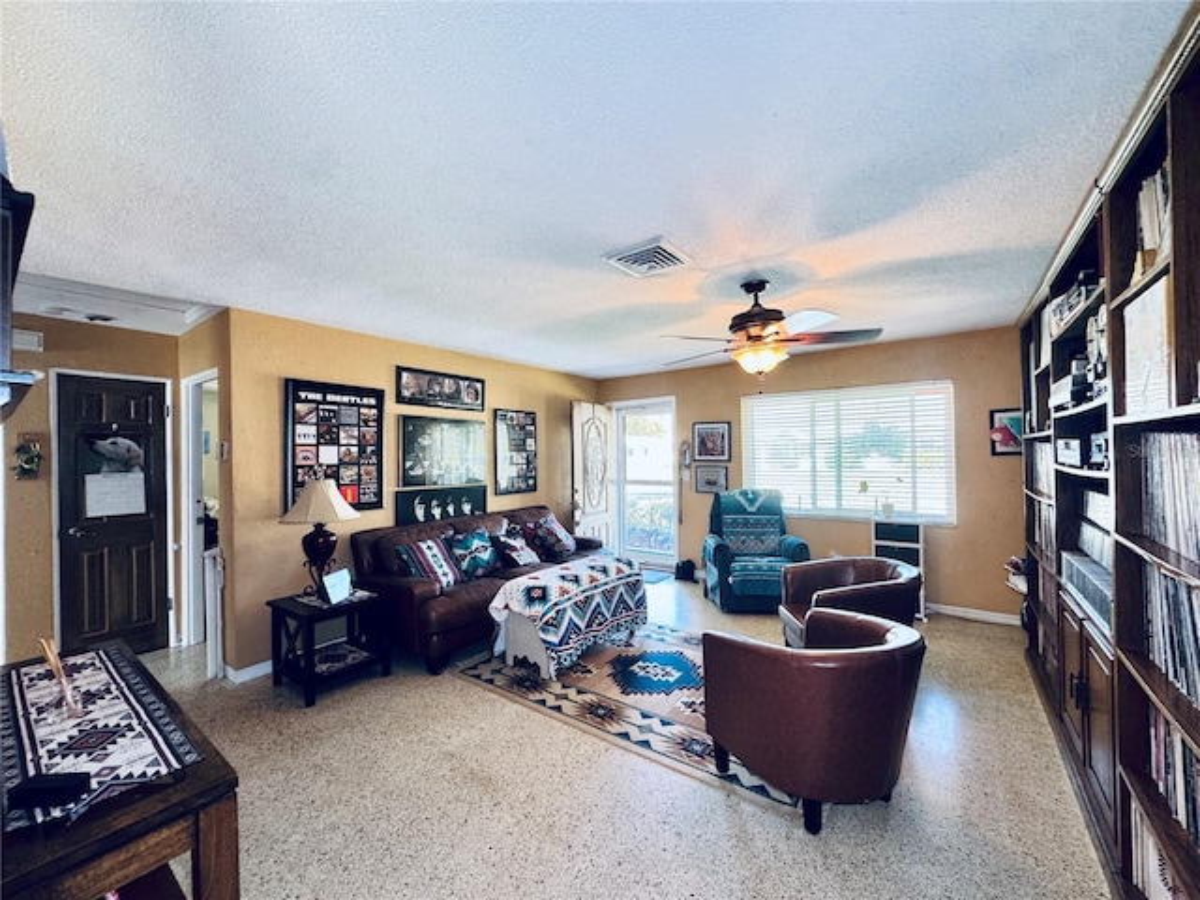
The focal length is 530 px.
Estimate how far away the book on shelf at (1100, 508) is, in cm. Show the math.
Edge pixels: (1085, 490), (1110, 530)
Physical size: about 22.4 cm
Size in pixels = sqrt((1110 - 1085)^2 + (530 - 490)^2) = 47 px
Distance from the camera = focal length * physical size / size in pixels = 530 * 22.4 / 47 = 252.6 cm
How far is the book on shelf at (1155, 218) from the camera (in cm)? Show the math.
Edge pixels: (1164, 163), (1146, 272)
Physical size: about 33.1 cm
Size in pixels = sqrt((1164 - 1146)^2 + (272 - 163)^2) = 110 px
Distance from the camera = focal length * physical size / size in pixels = 530 * 33.1 / 110 = 159.5 cm
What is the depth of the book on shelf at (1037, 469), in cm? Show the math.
Edge pixels: (1040, 440), (1042, 497)
Physical size: about 37.2 cm
Size in pixels = sqrt((1042 - 1040)^2 + (497 - 440)^2) = 57 px
Distance from the camera = focal length * physical size / size in pixels = 530 * 37.2 / 57 = 345.9 cm
